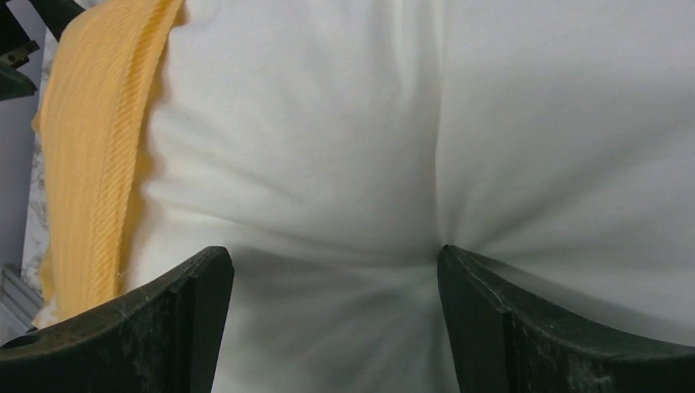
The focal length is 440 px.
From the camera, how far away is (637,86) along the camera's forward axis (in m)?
0.104

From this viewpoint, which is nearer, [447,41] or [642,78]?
[642,78]

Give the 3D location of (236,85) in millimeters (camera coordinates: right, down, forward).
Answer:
(-40, -41, 161)

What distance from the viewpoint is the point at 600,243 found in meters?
0.111

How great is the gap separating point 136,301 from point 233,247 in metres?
0.065

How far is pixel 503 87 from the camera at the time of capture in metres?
0.120

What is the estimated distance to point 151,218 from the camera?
180 mm

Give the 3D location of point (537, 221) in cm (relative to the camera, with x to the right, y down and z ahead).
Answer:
(5.1, 0.7, 11.8)

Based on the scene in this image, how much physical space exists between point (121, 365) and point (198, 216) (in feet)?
0.311

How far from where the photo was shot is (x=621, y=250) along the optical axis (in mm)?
108

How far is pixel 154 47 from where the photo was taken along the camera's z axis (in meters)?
0.181

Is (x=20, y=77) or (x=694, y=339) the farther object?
(x=20, y=77)

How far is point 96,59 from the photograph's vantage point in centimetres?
20.9

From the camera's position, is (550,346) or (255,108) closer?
(550,346)

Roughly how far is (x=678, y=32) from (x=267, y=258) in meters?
0.131

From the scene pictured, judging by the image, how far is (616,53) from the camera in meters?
0.106

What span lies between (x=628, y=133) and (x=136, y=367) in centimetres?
11.9

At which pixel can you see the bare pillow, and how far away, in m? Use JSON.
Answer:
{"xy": [405, 115], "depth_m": 0.135}
